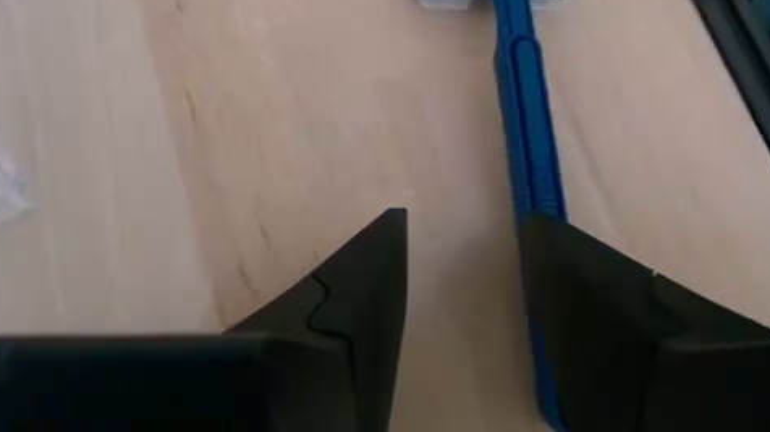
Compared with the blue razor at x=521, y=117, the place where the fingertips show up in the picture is lower.
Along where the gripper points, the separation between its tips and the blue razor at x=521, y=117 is 2 centimetres.
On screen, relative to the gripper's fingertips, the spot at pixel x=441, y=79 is higher.
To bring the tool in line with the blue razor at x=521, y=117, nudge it right.
